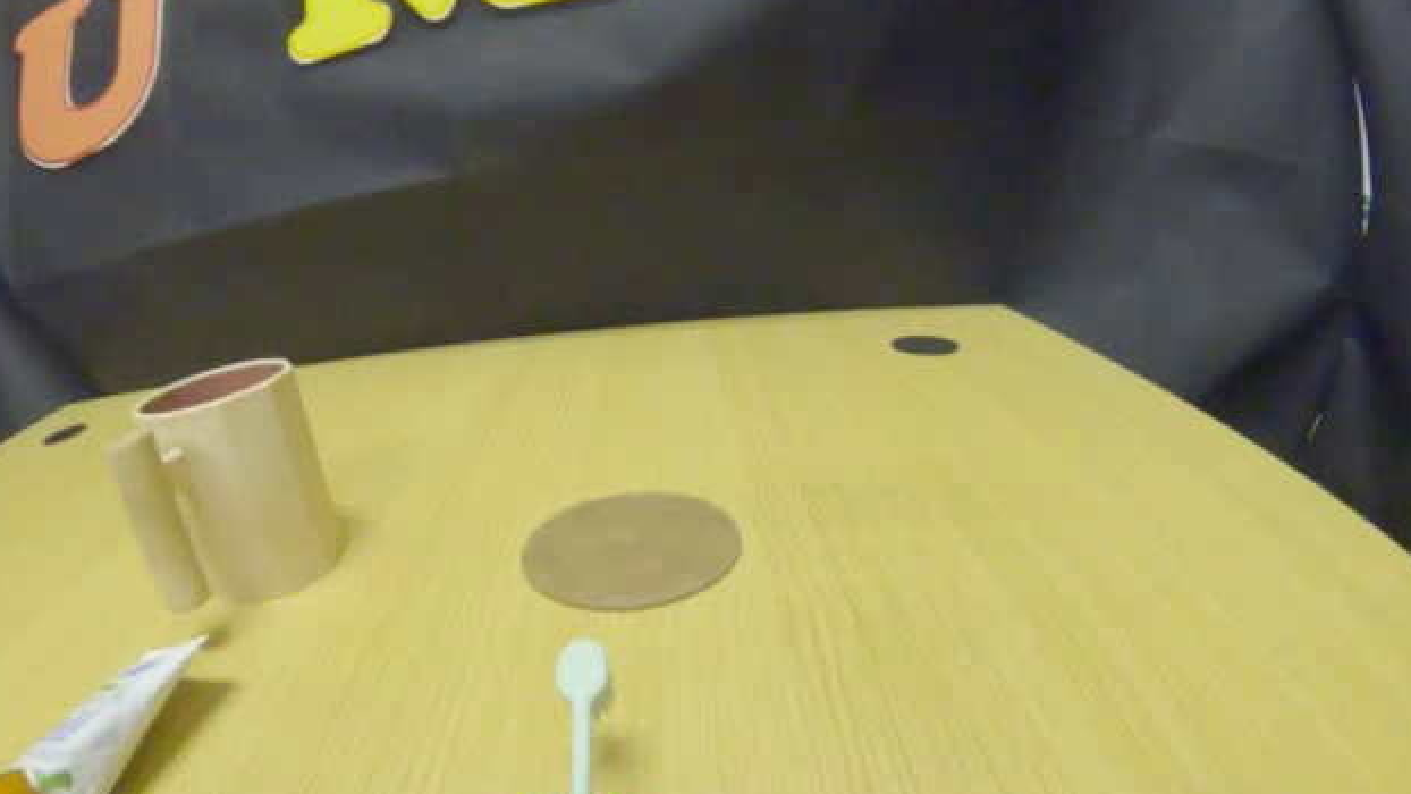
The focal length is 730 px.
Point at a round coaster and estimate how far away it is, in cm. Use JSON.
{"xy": [624, 552], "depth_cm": 29.0}
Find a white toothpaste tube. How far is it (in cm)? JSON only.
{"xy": [80, 756], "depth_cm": 16.2}
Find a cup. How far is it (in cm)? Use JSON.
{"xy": [221, 484], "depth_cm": 25.8}
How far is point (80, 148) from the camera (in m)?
0.62
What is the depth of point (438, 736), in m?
0.20
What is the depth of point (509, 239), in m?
0.62
